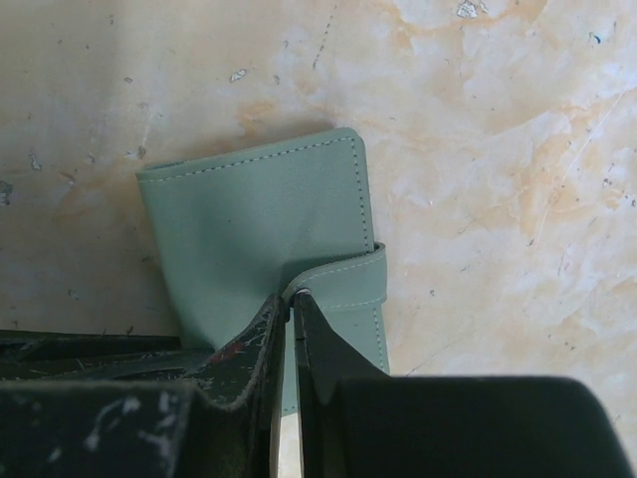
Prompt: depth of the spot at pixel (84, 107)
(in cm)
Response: 13.4 centimeters

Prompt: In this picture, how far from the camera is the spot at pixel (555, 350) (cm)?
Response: 22.0 centimeters

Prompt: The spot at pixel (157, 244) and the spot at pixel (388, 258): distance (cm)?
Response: 9.1 centimeters

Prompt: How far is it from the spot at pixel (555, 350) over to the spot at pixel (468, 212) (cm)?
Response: 9.6 centimeters

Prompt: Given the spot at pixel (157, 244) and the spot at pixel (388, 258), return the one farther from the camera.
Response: the spot at pixel (388, 258)

